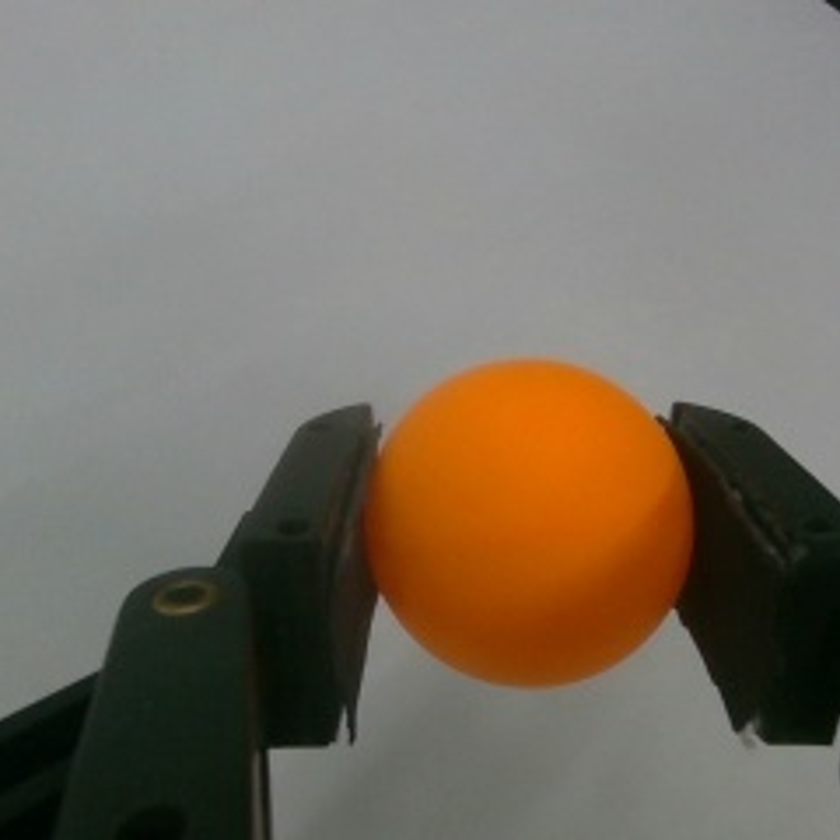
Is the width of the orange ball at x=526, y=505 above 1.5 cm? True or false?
True
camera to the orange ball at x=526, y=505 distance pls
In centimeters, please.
Around 6.9 cm.
